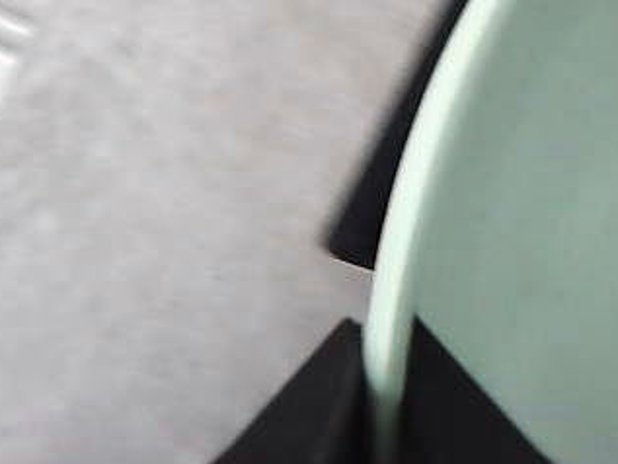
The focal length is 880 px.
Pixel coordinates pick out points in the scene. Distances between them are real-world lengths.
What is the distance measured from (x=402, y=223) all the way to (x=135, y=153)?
50.4 cm

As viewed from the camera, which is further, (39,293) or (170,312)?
(39,293)

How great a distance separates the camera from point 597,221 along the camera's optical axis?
0.130m

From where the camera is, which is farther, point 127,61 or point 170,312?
point 127,61

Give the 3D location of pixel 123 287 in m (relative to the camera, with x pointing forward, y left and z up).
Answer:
(0.558, 0.113, -0.033)

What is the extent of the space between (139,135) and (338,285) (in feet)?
0.719

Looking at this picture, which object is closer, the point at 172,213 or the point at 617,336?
the point at 617,336

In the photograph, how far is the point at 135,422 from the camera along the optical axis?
0.520 m

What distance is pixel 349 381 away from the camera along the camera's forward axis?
104 mm

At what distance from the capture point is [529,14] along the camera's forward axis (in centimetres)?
10.6

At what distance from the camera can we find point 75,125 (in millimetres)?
649

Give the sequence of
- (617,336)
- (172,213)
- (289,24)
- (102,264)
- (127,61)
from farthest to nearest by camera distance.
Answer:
(127,61) > (102,264) > (172,213) > (289,24) > (617,336)

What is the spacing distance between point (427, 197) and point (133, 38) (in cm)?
55.6

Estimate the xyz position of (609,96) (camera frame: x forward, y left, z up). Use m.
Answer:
(0.123, -0.043, 0.019)

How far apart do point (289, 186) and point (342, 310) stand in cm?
8.1

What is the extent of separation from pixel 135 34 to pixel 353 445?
1.820 feet

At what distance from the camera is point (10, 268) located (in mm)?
664

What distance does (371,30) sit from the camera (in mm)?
454

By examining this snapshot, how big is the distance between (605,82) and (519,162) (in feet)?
0.058

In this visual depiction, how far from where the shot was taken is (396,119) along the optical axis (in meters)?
0.317

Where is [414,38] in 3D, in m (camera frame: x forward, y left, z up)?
(0.431, -0.052, 0.097)

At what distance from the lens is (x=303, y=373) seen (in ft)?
0.350

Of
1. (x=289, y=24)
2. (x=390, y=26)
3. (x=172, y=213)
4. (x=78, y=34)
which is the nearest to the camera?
(x=390, y=26)
